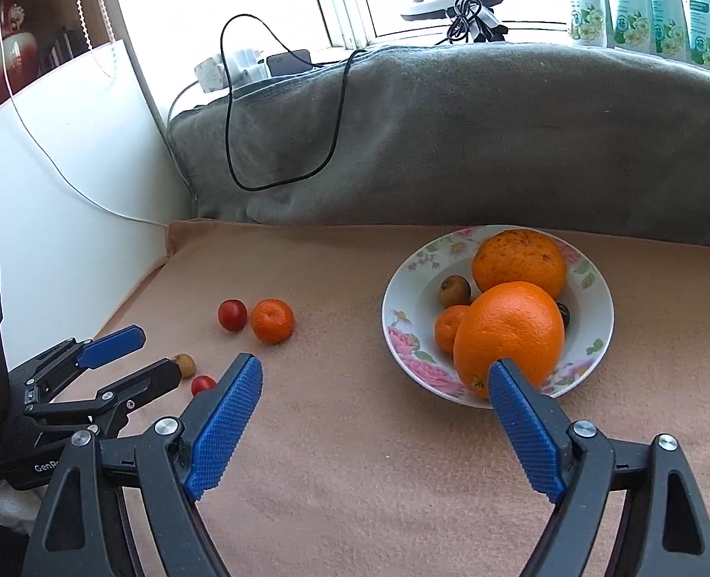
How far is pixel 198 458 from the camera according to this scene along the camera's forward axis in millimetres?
65

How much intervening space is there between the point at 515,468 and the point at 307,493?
0.134m

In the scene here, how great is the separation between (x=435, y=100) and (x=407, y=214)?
122mm

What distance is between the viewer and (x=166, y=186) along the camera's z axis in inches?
18.57

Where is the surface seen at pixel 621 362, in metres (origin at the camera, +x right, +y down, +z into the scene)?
(0.194, 0.058, 0.178)

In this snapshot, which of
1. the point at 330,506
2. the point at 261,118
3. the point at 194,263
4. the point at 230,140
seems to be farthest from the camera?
the point at 194,263

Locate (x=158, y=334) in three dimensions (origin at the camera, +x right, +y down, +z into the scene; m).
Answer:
(-0.249, 0.060, 0.361)

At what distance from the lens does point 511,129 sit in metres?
0.221

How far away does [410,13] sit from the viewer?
0.397 m

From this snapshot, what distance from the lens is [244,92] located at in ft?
0.993

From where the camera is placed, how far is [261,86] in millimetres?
298

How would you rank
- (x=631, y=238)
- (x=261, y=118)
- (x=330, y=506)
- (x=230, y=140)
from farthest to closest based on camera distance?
(x=230, y=140) > (x=261, y=118) > (x=631, y=238) > (x=330, y=506)

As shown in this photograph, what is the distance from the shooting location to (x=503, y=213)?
0.282 meters

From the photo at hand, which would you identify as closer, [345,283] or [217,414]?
[217,414]

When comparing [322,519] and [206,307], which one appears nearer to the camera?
[322,519]

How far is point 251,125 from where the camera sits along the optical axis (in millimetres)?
325

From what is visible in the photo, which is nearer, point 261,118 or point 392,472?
point 392,472

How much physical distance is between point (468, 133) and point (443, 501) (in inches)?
10.63

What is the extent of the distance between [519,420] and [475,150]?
232 millimetres

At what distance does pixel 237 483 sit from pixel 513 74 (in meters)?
0.372

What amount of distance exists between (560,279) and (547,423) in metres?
0.170

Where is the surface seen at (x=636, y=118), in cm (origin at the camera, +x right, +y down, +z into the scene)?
(22.1, -13.2, 16.1)

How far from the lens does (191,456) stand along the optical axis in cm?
6.5
